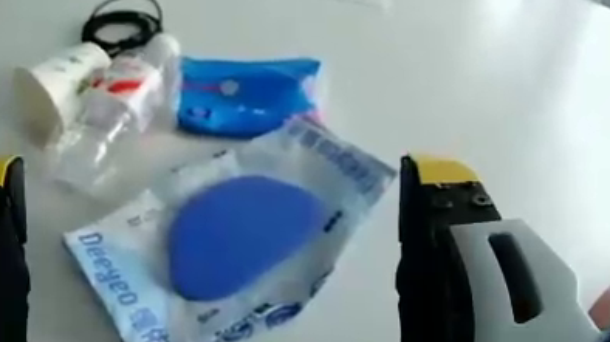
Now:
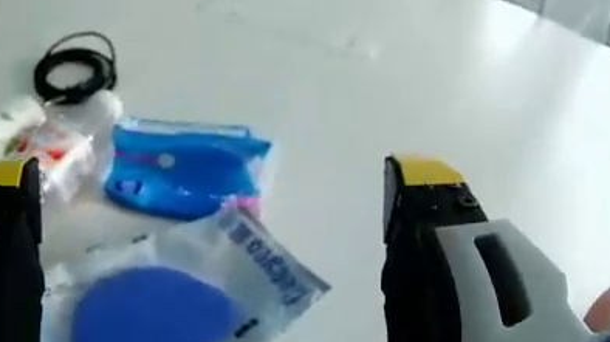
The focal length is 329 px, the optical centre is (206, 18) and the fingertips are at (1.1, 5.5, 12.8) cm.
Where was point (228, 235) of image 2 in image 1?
[299, 141]
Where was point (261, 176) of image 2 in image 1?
[315, 91]
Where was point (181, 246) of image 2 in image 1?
[260, 156]
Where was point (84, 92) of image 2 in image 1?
[138, 42]
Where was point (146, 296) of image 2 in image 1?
[236, 205]
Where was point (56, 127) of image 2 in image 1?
[129, 62]
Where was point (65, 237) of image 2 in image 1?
[144, 167]
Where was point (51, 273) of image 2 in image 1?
[139, 200]
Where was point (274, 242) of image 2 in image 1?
[341, 140]
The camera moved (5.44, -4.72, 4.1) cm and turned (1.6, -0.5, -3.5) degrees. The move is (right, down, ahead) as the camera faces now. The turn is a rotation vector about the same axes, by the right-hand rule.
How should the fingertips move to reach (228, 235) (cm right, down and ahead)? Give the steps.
Same point in image 1: (299, 141)
Lens distortion: too large to triangulate
Estimated depth ~ 20.0 cm
Right of the camera ~ 1.6 cm
Down from the camera ~ 15.8 cm
Offset = (right, down, depth) - fingertips = (1.6, 15.8, 20.0) - (1.1, 5.5, 12.8) = (0.5, 10.3, 7.2) cm
Is that point where the fingertips would close? no
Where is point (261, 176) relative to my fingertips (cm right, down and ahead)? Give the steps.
Same point in image 1: (315, 91)
Lens distortion: too large to triangulate
Estimated depth ~ 27.1 cm
Right of the camera ~ 5.0 cm
Down from the camera ~ 14.3 cm
Offset = (right, down, depth) - fingertips = (5.0, 14.3, 27.1) - (1.1, 5.5, 12.8) = (3.9, 8.8, 14.3) cm
Is that point where the fingertips would close? no
